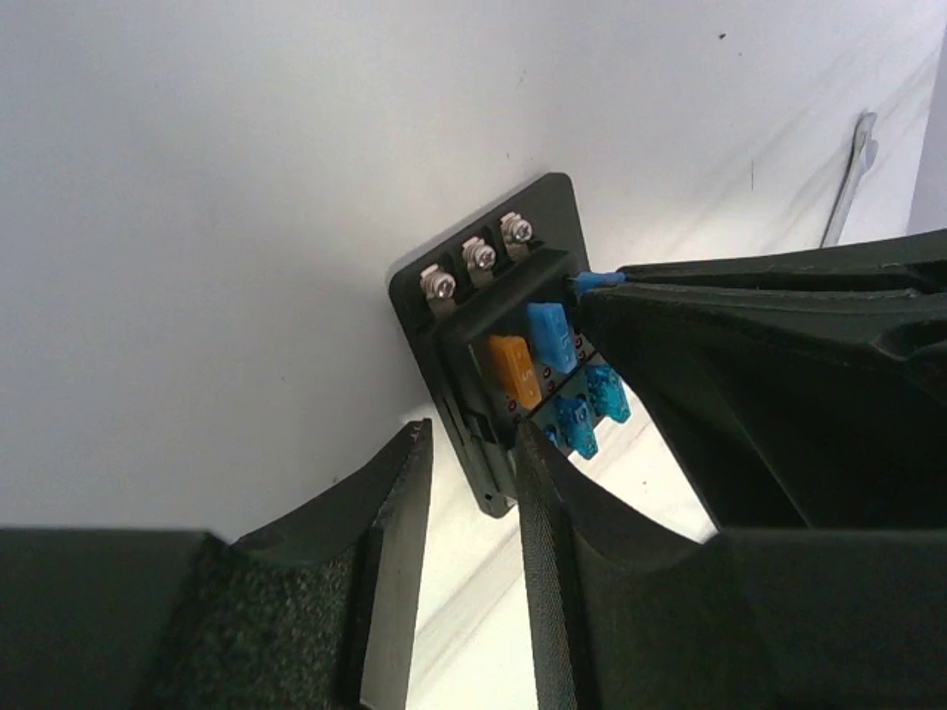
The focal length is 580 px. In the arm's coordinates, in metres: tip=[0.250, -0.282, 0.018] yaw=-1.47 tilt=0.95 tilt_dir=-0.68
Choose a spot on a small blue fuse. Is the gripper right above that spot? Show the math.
Small blue fuse: at (573, 413)
Where the gripper would land: (424, 417)
Error right in the image ≈ 0.033 m
Error up in the image ≈ -0.001 m
Image right, in the arm's axes = (cos(yaw), sin(yaw)) = (cos(-1.47), sin(-1.47)) = (0.101, -0.995)
Image up, in the arm's axes = (-sin(yaw), cos(yaw)) = (0.995, 0.101)
Move = error right × image right + error up × image up = 0.033 × (0.101, -0.995) + (-0.001) × (0.995, 0.101) = (0.002, -0.033) m
Goal = tip + move = (0.250, -0.282) + (0.002, -0.033) = (0.252, -0.315) m
Distance to move = √(0.002² + (-0.033)²) = 0.033 m
Lined up (within 0.02 m)? 0.033 ≥ 0.02, so no
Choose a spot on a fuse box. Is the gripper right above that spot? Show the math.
Fuse box: at (484, 302)
Where the gripper would land: (424, 417)
Error right in the image ≈ 0.010 m
Error up in the image ≈ 0.031 m
Image right, in the arm's axes = (cos(yaw), sin(yaw)) = (cos(-1.47), sin(-1.47)) = (0.101, -0.995)
Image up, in the arm's axes = (-sin(yaw), cos(yaw)) = (0.995, 0.101)
Move = error right × image right + error up × image up = 0.010 × (0.101, -0.995) + 0.031 × (0.995, 0.101) = (0.032, -0.007) m
Goal = tip + move = (0.250, -0.282) + (0.032, -0.007) = (0.282, -0.289) m
Distance to move = √(0.032² + (-0.007)²) = 0.033 m
Lined up (within 0.02 m)? 0.033 ≥ 0.02, so no
